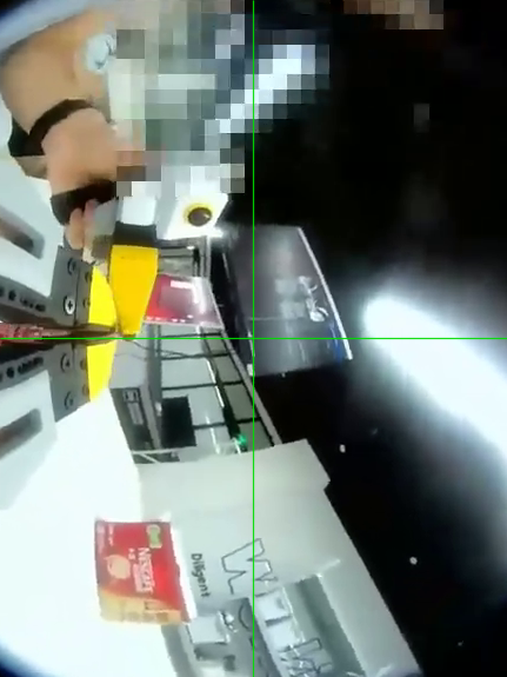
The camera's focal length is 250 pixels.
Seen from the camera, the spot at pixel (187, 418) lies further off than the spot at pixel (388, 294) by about 1.45 m.
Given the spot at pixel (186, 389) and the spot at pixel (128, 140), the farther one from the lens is the spot at pixel (186, 389).
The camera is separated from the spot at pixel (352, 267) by 2.25 m.
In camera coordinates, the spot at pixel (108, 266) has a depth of 0.11 m.
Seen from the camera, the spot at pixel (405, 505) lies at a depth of 1.53 m.
